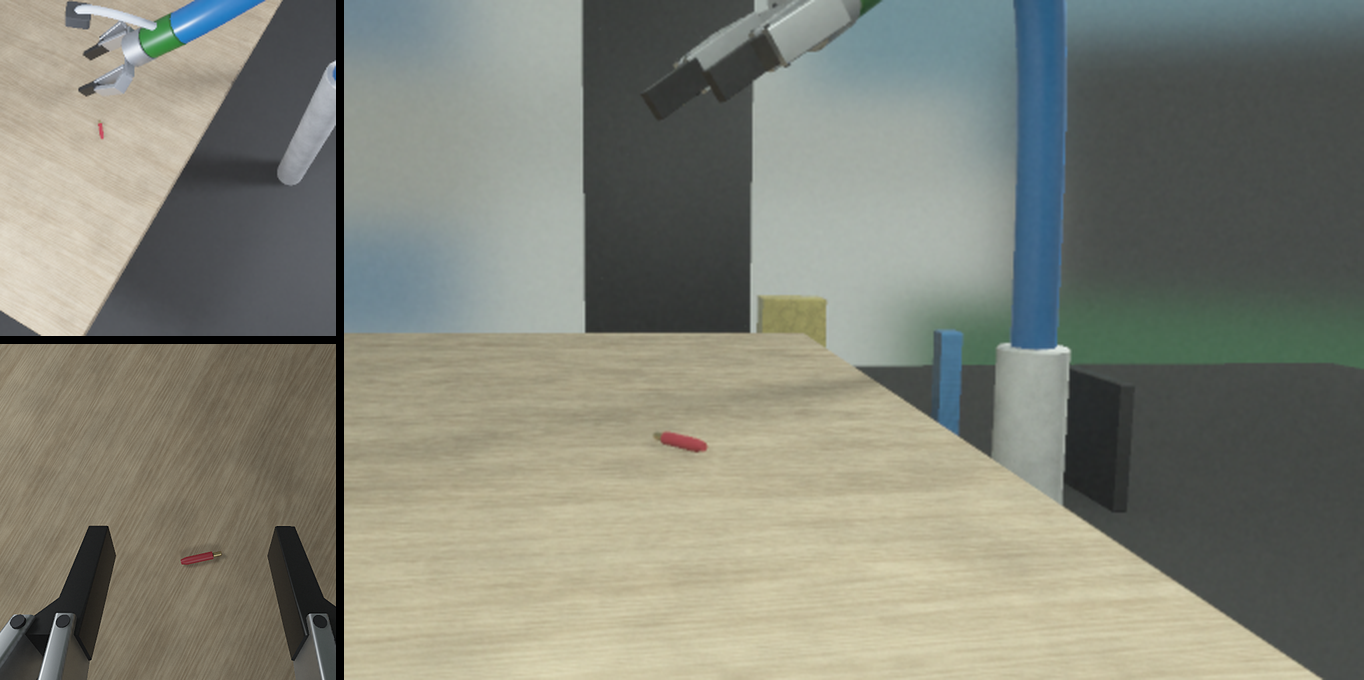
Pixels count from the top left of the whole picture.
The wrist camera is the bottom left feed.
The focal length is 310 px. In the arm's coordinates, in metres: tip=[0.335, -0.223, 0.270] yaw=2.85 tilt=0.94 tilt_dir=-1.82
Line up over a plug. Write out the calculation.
Plug: pixel (199, 557)
Where the gripper would land if lowered vertically: (201, 558)
Gap right in the picture ≈ -0.001 m
Gap up in the picture ≈ 0.001 m
Picture right, in the arm's axes = (cos(yaw), sin(yaw)) = (cos(2.85), sin(2.85)) = (-0.958, 0.287)
Picture up, in the arm's axes = (-sin(yaw), cos(yaw)) = (-0.287, -0.958)
Move = gap right × picture right + gap up × picture up = -0.001 × (-0.958, 0.287) + 0.001 × (-0.287, -0.958) = (0.001, -0.001) m
New position = tip + move = (0.335, -0.223) + (0.001, -0.001) = (0.336, -0.224) m
Length of the move = √(0.001² + (-0.001)²) = 0.001 m
Lined up before moving (within 0.02 m)? 0.001 < 0.02, so yes
